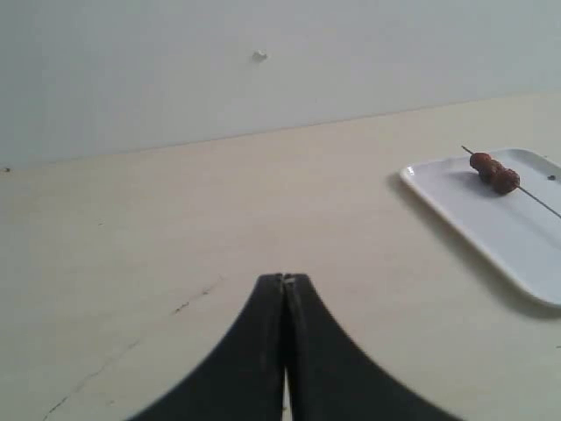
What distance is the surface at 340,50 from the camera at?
689 mm
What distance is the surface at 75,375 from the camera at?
325 mm
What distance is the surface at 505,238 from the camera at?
425 mm
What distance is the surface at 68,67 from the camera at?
588 mm
